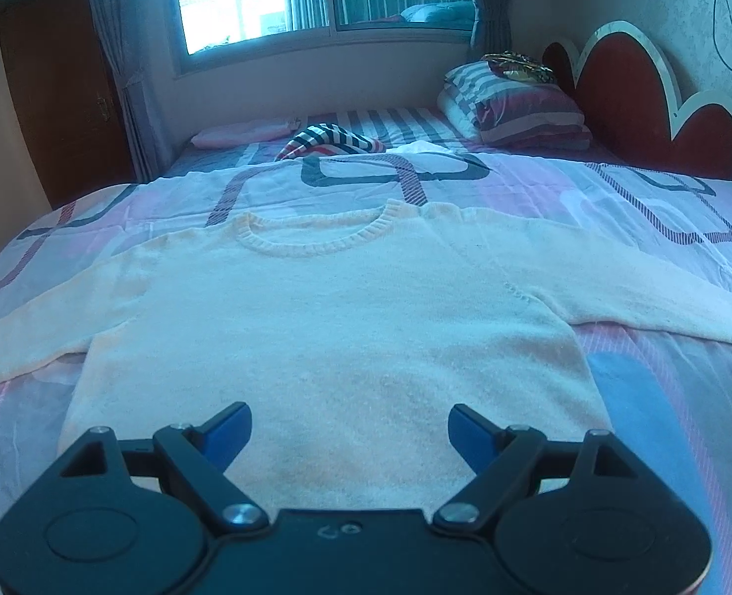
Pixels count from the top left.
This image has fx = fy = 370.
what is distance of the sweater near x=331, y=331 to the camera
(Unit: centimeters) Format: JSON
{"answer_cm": 25.9}
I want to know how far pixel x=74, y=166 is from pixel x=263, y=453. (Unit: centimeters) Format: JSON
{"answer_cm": 253.4}
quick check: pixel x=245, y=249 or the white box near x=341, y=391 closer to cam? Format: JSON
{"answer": null}
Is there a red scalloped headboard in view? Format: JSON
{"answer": true}
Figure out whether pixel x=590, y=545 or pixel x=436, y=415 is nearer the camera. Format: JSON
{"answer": "pixel x=590, y=545"}
